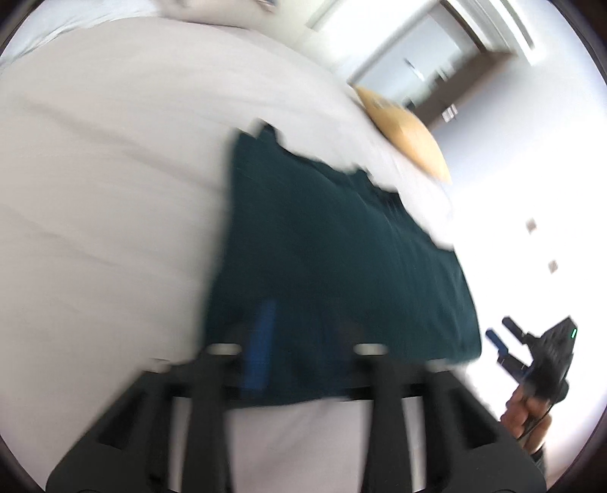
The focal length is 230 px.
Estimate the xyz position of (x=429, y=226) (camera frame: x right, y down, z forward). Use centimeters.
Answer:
(33.6, -5.0, 51.9)

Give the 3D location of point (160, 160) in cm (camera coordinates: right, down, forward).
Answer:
(-12.2, -7.9, 18.1)

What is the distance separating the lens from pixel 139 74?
214 millimetres

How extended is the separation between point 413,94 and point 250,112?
435.8cm

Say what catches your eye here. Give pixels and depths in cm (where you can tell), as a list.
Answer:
- dark teal garment (323, 242)
- white bed sheet (106, 189): 13.5 cm

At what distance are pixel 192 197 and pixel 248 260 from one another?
7.3 centimetres

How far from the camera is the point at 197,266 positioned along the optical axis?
0.16 meters

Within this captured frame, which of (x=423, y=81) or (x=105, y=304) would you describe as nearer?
(x=105, y=304)

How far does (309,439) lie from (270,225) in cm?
18.1

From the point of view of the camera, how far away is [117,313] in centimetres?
10.7

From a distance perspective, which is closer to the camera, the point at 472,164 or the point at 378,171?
the point at 378,171

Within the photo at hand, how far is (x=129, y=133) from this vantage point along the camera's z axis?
170 mm

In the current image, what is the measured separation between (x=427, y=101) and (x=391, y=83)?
3.581 ft

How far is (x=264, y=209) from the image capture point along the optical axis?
8.39 inches

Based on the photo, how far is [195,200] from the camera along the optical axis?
0.607ft

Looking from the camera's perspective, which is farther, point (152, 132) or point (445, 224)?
point (445, 224)

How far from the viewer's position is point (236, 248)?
0.18 metres

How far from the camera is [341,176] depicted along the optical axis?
1.079ft
